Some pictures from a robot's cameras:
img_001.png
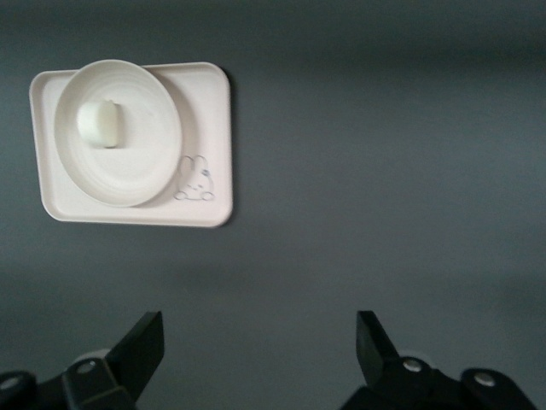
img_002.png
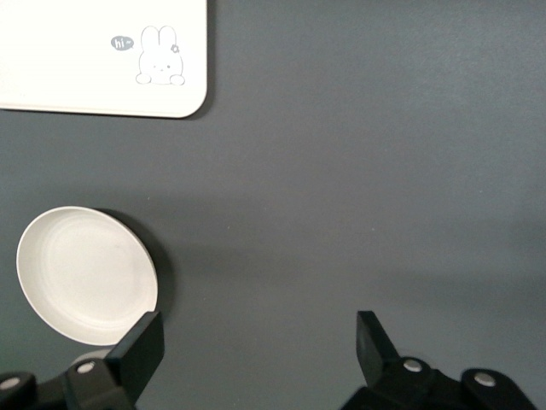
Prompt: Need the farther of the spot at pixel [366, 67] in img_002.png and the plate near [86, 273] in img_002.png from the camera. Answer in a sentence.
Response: Between the spot at pixel [366, 67] in img_002.png and the plate near [86, 273] in img_002.png, the object deeper in the scene is the plate near [86, 273] in img_002.png.

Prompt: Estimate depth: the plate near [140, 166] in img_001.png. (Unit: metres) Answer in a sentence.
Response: The plate near [140, 166] in img_001.png appears at a camera distance of 0.480 m.

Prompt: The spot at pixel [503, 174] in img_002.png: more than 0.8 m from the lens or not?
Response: no

